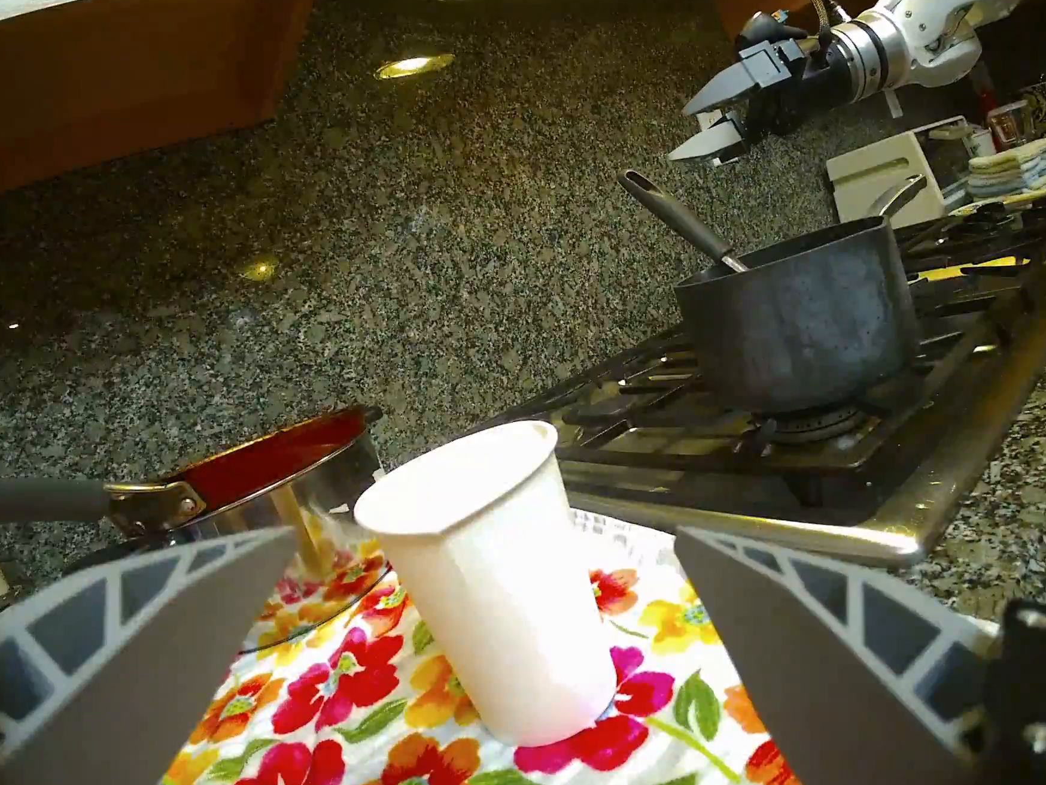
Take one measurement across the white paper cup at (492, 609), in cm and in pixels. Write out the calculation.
Real size ~ 12.8 cm
Edges: (447, 443), (530, 746)
Apparent size = sqrt((530 - 447)**2 + (746 - 443)**2) = 314 px
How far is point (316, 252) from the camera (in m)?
0.68
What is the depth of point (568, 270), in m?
0.85
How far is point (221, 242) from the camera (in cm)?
63.0
